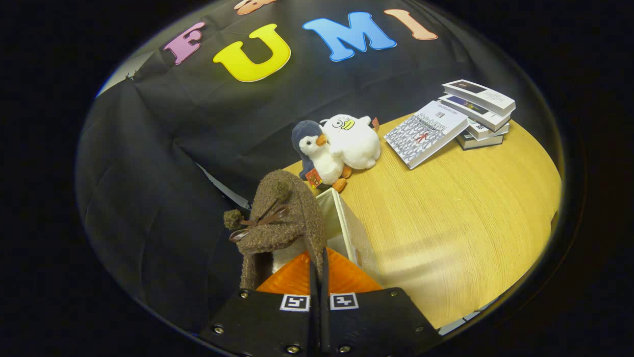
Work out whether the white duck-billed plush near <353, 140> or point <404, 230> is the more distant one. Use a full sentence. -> Out of the white duck-billed plush near <353, 140> and point <404, 230>, the one further from the camera is the white duck-billed plush near <353, 140>.
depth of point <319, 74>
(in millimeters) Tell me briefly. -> Point <319, 74> lies at roughly 580 millimeters from the camera.
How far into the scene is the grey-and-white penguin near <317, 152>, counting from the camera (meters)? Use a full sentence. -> The camera is separated from the grey-and-white penguin near <317, 152> by 0.437 meters.
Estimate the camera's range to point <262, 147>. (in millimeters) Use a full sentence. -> Seen from the camera, point <262, 147> lies at a depth of 796 millimeters.
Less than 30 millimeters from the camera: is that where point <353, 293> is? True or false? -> false
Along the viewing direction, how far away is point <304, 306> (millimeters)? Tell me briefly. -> The camera is separated from point <304, 306> by 57 millimeters.
